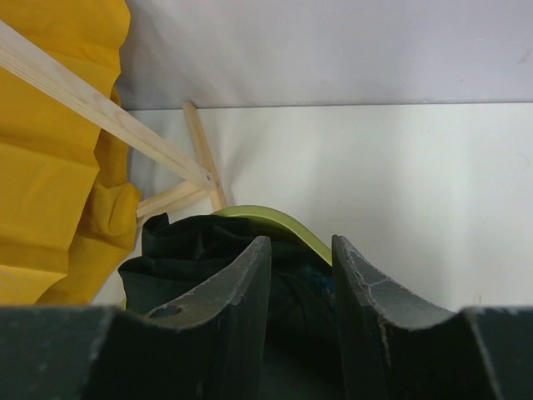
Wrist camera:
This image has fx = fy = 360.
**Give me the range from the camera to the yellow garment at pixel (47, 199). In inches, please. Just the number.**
12.5

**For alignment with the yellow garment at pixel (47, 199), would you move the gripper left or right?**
left

